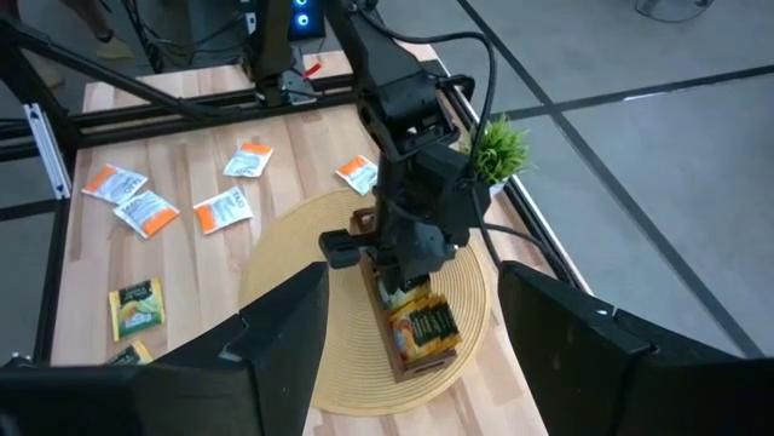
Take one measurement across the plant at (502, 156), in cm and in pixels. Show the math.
Actual size ≈ 9.6 cm
Edge pixels: (499, 118), (504, 179)
Apparent size = √((504 − 499)² + (179 − 118)²) = 61 px
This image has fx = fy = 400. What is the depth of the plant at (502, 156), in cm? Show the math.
Depth = focal length × actual size ÷ apparent size = 400 × 9.6 ÷ 61 = 63.0 cm
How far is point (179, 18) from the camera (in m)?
2.108
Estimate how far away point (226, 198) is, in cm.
66.6
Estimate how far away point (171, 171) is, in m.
0.693
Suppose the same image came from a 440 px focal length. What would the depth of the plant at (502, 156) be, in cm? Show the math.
Depth = focal length × actual size ÷ apparent size = 440 × 9.6 ÷ 61 = 69.2 cm
